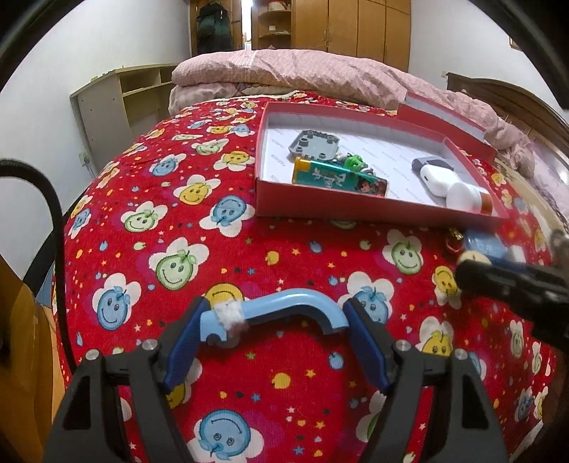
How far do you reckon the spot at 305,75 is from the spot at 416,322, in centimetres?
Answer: about 79.0 cm
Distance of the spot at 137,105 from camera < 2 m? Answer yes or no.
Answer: yes
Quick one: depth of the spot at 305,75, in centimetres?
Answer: about 58.6 cm
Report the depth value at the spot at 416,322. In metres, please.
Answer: about 0.111 m
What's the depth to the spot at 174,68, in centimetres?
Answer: about 125.3 cm
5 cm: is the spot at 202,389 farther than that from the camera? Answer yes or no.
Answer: yes
